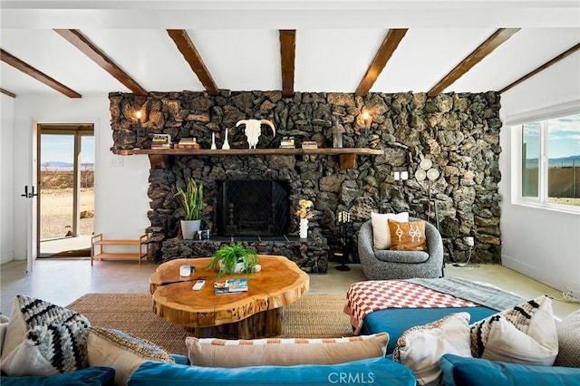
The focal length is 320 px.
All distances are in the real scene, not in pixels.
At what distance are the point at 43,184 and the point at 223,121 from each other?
4.73m

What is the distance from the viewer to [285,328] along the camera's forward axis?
2707mm

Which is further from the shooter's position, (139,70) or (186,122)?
(186,122)

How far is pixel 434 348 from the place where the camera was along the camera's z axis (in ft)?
3.26

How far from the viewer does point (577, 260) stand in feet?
11.5

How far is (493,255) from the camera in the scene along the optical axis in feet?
15.9

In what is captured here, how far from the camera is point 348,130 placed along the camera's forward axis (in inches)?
192

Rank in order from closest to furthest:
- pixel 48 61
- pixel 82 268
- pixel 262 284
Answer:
pixel 262 284 < pixel 48 61 < pixel 82 268

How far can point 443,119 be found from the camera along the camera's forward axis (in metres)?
4.89

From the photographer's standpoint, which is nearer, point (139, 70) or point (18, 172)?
point (139, 70)

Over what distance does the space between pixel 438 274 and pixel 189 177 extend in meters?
3.62

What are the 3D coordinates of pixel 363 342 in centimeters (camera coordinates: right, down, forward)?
(24, 48, 104)

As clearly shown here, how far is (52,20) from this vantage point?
238 centimetres

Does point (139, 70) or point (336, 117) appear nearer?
point (139, 70)

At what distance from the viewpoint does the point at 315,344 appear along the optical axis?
40.7 inches

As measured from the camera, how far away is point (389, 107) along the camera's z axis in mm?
4918

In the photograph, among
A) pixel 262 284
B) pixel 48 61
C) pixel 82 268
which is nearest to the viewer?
pixel 262 284

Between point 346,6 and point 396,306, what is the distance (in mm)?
2114

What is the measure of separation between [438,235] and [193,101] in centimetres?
386

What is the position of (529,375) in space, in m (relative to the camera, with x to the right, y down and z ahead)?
(0.64, 0.48, 0.85)

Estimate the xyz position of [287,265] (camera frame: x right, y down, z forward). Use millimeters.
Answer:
(-21, 674, 2969)

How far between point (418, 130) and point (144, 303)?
4336 millimetres

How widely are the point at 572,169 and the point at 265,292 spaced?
389 centimetres
